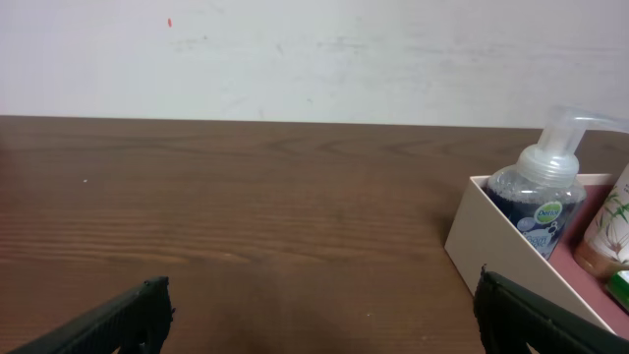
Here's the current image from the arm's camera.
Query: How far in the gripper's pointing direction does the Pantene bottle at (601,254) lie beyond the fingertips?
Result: 17.1 cm.
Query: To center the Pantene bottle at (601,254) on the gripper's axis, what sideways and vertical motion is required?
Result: Right 27.5 cm; down 12.8 cm.
